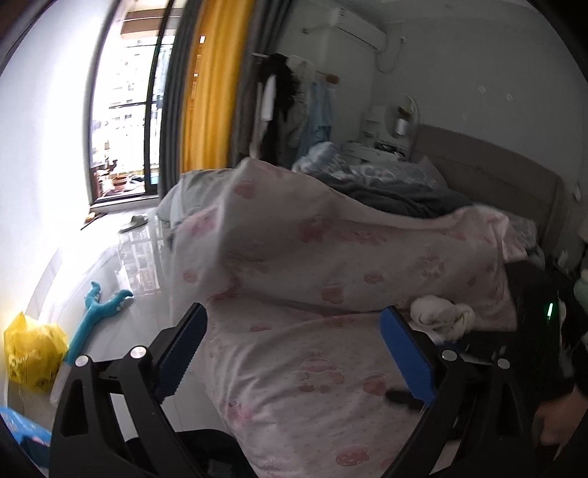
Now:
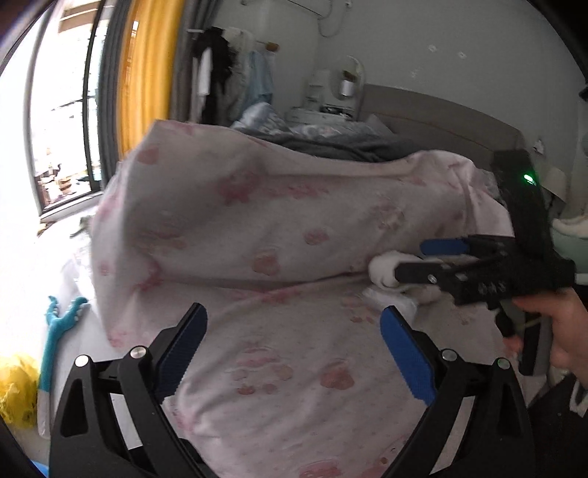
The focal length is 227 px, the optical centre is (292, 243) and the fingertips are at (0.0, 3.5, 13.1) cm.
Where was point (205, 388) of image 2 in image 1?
[272, 384]
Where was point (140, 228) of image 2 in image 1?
[230, 249]
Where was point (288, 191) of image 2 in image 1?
[354, 236]
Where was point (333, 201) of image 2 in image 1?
[389, 249]
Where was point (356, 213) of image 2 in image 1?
[406, 261]
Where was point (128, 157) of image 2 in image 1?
[223, 187]
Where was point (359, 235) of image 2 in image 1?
[406, 280]
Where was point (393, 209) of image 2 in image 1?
[436, 260]
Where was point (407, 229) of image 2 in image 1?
[444, 278]
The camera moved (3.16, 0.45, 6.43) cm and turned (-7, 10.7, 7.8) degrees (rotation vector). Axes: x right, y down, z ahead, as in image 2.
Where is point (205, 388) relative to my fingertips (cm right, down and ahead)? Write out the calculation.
Same point in image 1: (272, 384)
Lens distortion: too large to triangulate
Estimated depth: about 15.4 cm
Right of the camera: about -7.4 cm
Down from the camera: about 12.3 cm
Offset = (right, down, depth) - fingertips = (-7.4, 12.3, 15.4) - (0.0, 3.5, 13.1) = (-7.4, 8.8, 2.3) cm
Is that point where the fingertips would close? no
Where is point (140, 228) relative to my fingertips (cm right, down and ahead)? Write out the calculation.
Same point in image 1: (230, 249)
Lens distortion: too large to triangulate
Estimated depth: about 19.6 cm
Right of the camera: about -15.8 cm
Down from the camera: about -1.6 cm
Offset = (right, down, depth) - fingertips = (-15.8, -1.6, 19.6) - (0.0, 3.5, 13.1) = (-15.8, -5.1, 6.5) cm
Is that point where the fingertips would close? no
